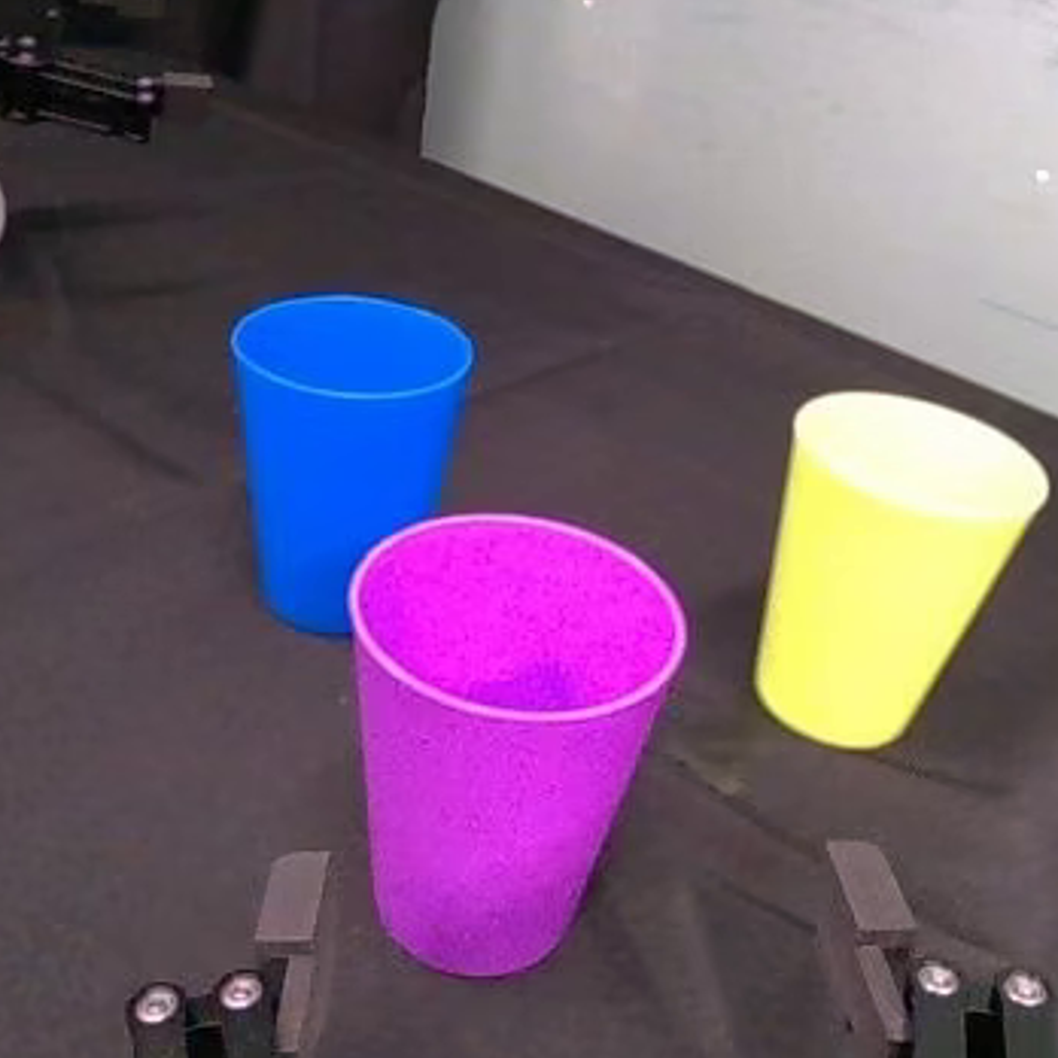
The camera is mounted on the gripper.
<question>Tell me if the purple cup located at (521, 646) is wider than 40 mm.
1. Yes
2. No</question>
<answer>1</answer>
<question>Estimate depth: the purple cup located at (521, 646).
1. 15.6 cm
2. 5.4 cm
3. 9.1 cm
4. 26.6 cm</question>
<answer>4</answer>
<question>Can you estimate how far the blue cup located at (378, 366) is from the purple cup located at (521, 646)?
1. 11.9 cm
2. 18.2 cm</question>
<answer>1</answer>
